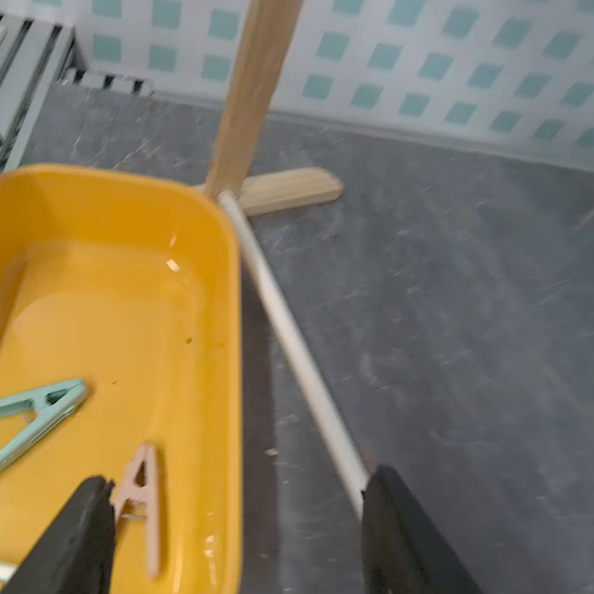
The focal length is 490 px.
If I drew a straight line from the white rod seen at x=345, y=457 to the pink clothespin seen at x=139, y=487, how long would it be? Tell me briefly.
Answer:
Straight line: 12.2 centimeters.
